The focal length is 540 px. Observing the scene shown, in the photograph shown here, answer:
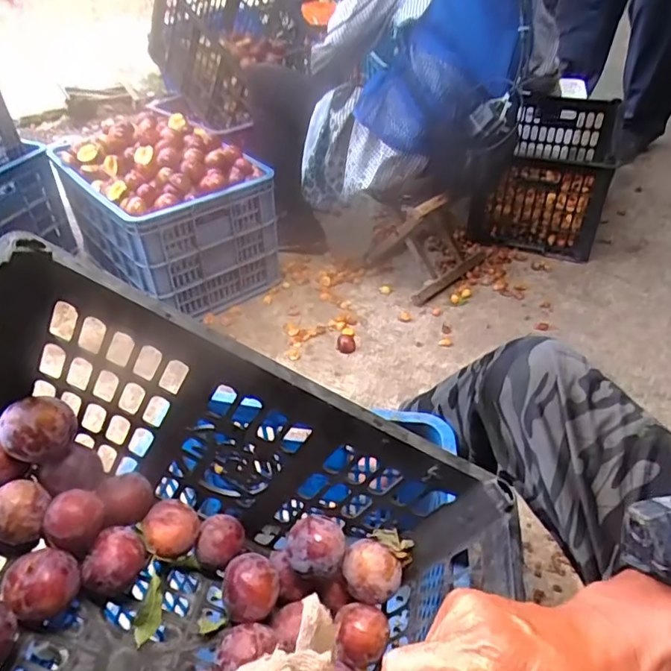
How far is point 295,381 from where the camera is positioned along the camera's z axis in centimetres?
46.6

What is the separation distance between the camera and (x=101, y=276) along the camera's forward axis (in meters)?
0.43

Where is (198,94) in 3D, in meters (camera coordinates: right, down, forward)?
(-0.420, -0.741, 1.661)

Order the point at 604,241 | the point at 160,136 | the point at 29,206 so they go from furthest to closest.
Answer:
1. the point at 604,241
2. the point at 29,206
3. the point at 160,136

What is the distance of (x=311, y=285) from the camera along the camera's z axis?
4.893ft

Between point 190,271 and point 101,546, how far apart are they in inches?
33.59

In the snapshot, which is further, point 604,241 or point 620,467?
point 604,241

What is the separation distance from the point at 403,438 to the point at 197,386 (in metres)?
0.19

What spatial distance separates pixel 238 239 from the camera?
4.312 ft

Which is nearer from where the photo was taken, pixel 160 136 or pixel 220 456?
pixel 220 456

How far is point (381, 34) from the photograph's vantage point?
3.704 feet

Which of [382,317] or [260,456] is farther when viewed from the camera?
[382,317]

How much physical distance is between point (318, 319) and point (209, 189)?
0.41 meters

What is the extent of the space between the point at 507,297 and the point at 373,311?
37.6 centimetres

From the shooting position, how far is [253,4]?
5.304ft

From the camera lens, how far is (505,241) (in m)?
1.66

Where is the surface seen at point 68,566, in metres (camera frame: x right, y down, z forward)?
(-0.236, 0.205, 0.479)

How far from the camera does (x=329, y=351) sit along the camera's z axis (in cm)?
127.2

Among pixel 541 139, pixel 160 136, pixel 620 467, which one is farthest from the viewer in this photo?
pixel 541 139

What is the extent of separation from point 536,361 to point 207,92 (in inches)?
57.17

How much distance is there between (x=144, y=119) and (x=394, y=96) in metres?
0.66

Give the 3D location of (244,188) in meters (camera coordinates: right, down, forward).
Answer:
(-0.209, -0.340, 1.251)

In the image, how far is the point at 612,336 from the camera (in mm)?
1330
